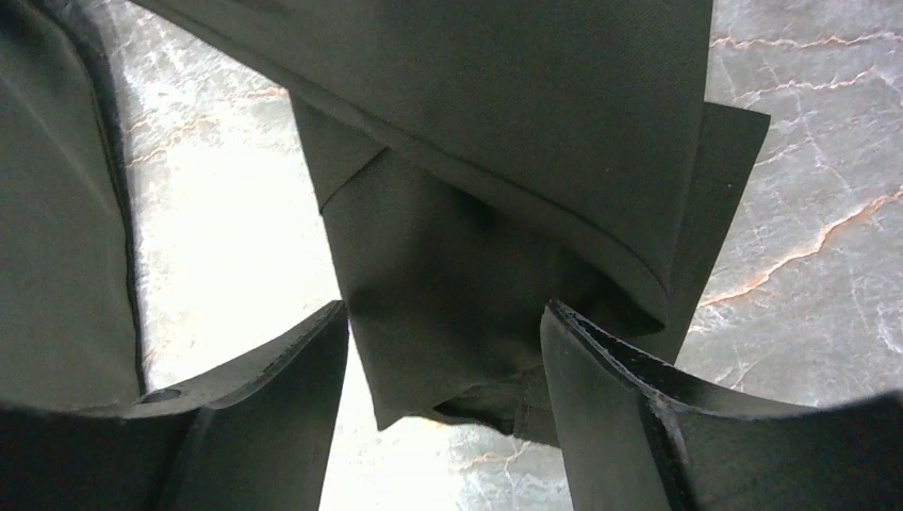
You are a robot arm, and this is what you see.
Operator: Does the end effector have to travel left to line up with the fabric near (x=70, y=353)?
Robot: Yes.
